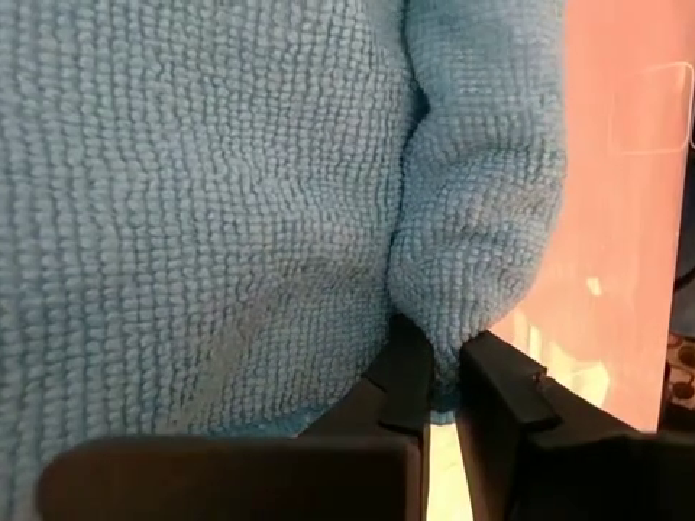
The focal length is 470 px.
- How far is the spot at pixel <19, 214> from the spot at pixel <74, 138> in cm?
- Best guess: 1.4 centimetres.
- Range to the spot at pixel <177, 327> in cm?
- Around 8.2 centimetres.
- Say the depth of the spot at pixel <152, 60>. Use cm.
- Roughly 8.1 centimetres from the viewpoint.
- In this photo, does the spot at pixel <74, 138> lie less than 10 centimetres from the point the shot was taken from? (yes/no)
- yes
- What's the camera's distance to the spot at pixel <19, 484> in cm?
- Roughly 7.3 centimetres.
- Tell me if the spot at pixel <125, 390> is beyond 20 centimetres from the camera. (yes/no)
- no
